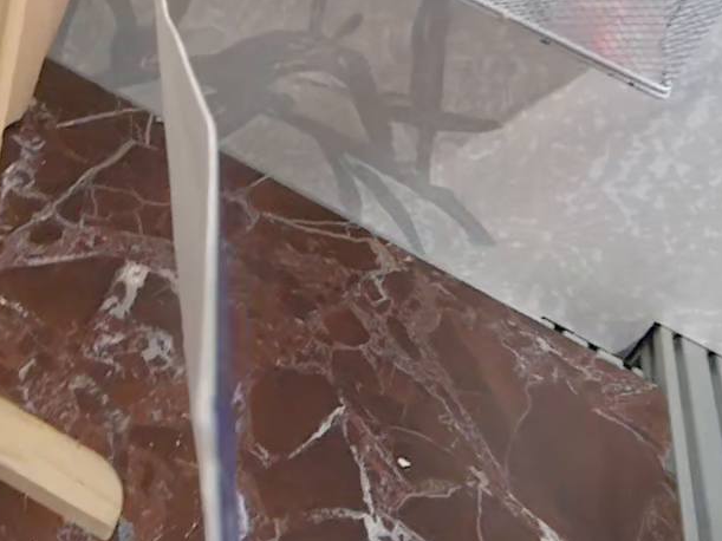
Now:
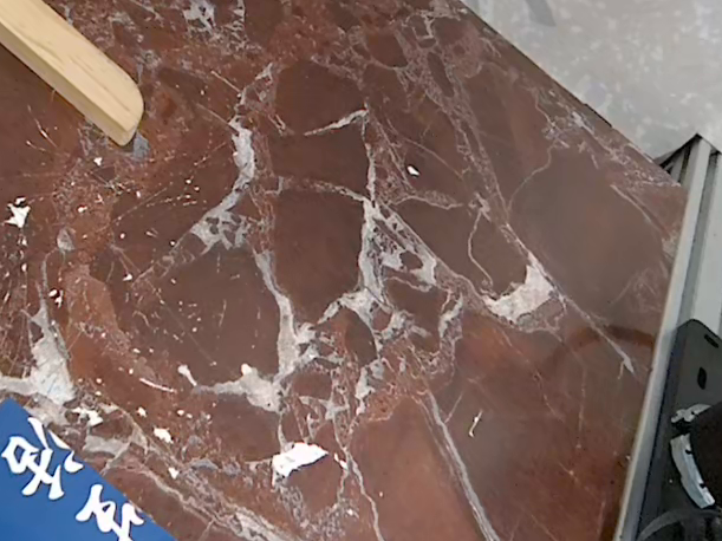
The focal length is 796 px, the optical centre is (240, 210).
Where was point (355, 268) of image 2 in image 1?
out of view
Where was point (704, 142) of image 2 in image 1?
[664, 328]
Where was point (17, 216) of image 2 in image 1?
out of view
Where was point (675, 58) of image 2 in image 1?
[615, 257]
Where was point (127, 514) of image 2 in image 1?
out of view
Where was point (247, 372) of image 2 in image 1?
out of view
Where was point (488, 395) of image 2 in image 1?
out of view
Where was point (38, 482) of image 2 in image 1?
out of view
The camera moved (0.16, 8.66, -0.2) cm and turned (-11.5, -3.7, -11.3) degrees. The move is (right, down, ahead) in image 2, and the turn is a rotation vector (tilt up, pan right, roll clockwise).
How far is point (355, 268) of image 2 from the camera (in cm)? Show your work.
Match in image 1: out of view, so can't triangulate
Estimated depth ~ 42.0 cm
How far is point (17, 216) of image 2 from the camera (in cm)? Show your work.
Match in image 1: out of view, so can't triangulate
Estimated depth ~ 35.3 cm
